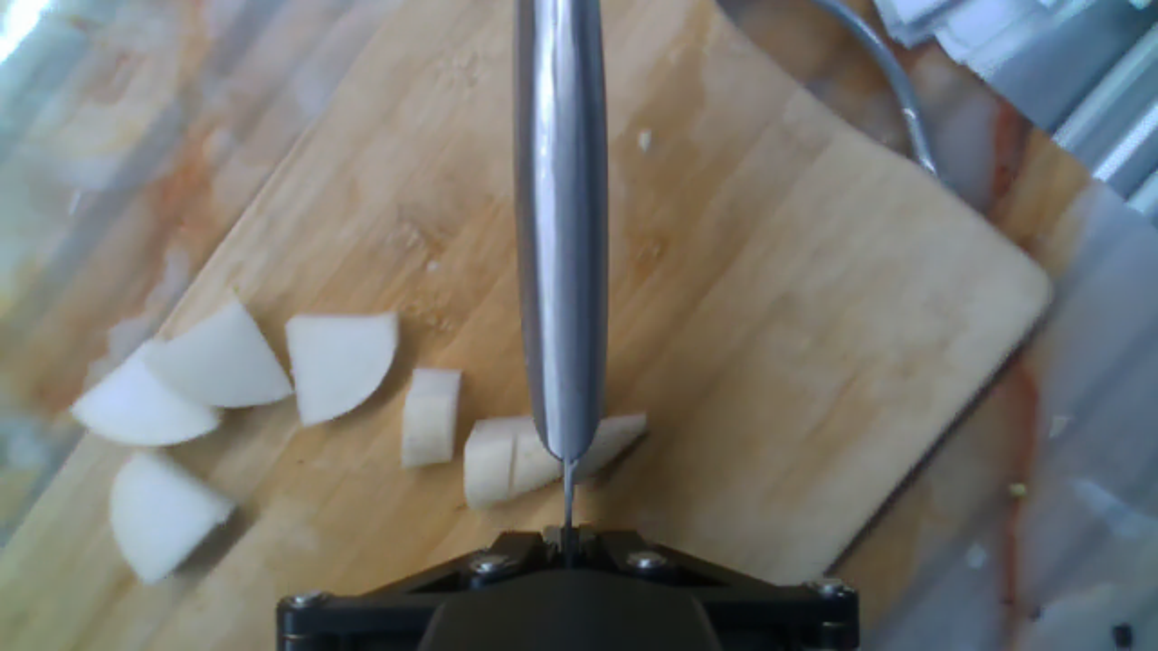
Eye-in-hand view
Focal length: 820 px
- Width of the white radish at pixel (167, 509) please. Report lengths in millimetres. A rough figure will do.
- 34 mm.
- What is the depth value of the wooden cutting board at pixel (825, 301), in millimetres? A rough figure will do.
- 280 mm.
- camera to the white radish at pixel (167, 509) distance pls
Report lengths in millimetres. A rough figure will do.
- 262 mm.
